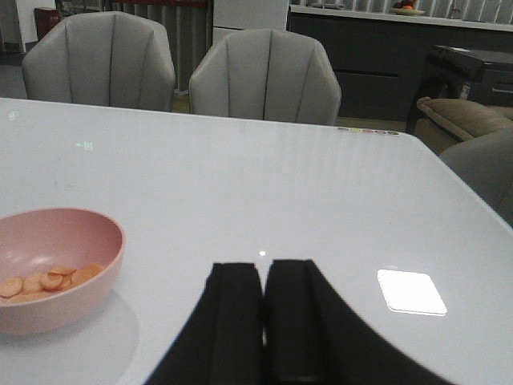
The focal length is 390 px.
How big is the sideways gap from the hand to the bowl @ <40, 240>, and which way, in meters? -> It comes to 0.207 meters left.
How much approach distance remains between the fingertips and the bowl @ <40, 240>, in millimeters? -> 234 millimeters or so.
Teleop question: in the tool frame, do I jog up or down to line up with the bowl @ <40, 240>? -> It's down.
